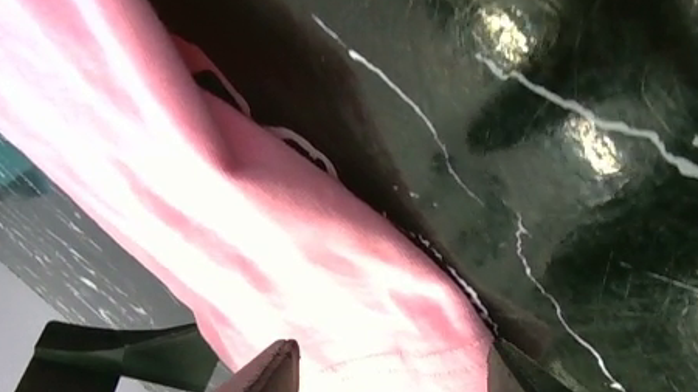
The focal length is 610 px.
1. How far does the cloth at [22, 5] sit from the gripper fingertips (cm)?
14.0
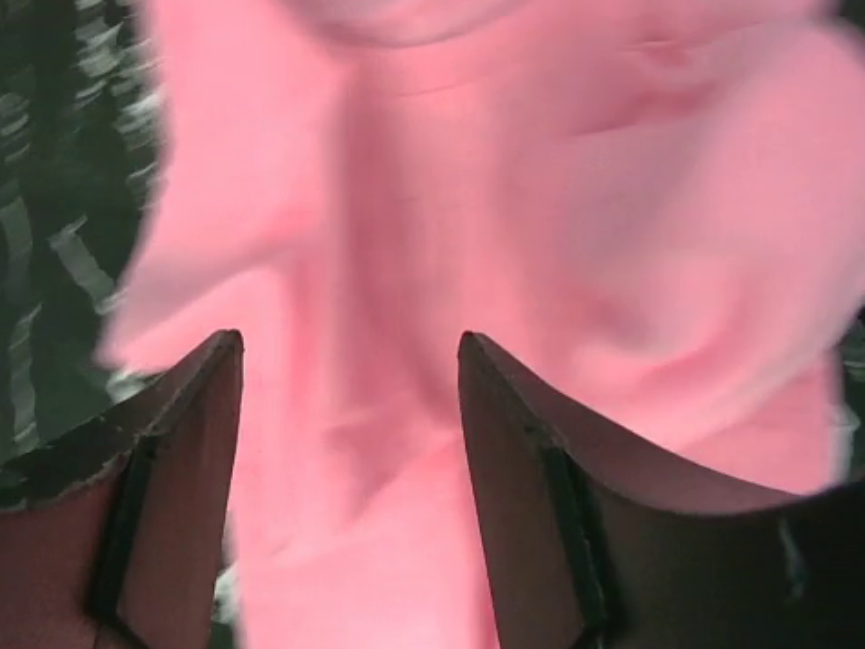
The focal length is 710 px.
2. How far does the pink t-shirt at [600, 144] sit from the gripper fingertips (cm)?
13.6
